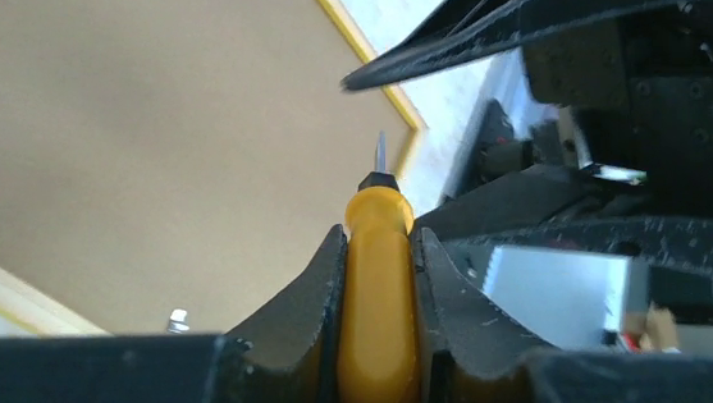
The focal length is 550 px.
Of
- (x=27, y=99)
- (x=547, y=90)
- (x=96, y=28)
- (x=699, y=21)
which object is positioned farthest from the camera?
(x=96, y=28)

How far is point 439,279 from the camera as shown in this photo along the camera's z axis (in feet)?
0.367

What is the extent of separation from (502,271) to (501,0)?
1.804 feet

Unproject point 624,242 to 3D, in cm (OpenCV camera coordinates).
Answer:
(9.0, 1.4, 18.1)

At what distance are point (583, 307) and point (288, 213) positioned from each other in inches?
25.61

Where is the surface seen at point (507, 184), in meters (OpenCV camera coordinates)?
(0.060, -0.007, 0.215)

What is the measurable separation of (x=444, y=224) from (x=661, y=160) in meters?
0.078

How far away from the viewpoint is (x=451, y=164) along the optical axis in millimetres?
630

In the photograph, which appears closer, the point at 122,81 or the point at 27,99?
the point at 27,99

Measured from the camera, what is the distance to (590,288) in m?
0.934

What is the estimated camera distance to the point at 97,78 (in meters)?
0.325

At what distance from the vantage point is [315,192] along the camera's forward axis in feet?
1.501

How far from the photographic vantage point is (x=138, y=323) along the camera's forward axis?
33.4 cm

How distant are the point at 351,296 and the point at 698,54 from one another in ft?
0.459

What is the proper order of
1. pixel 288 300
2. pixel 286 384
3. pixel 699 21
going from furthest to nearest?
pixel 699 21 → pixel 288 300 → pixel 286 384

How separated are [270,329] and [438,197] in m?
0.530

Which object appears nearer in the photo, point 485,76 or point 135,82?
point 135,82

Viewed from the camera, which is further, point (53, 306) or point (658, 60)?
point (53, 306)

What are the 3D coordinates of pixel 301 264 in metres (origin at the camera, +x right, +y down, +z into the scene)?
(-0.042, 0.048, 0.437)

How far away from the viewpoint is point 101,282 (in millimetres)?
319

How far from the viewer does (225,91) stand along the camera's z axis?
15.55 inches

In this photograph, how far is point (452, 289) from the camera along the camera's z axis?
0.105 meters

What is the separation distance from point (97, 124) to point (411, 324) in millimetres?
277
